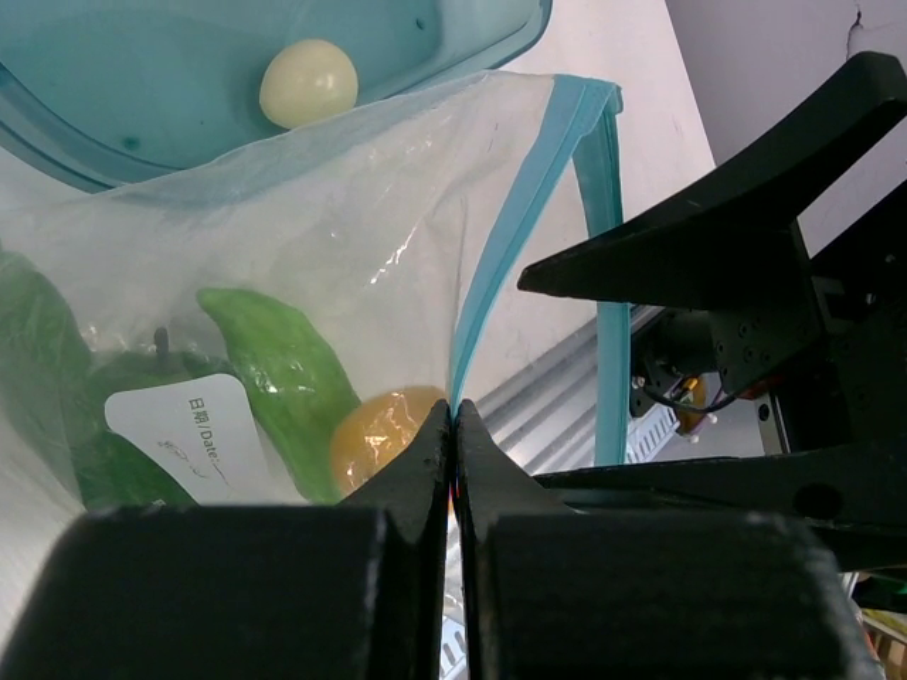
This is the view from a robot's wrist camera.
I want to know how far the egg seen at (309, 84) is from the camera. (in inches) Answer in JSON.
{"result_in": 12.1}

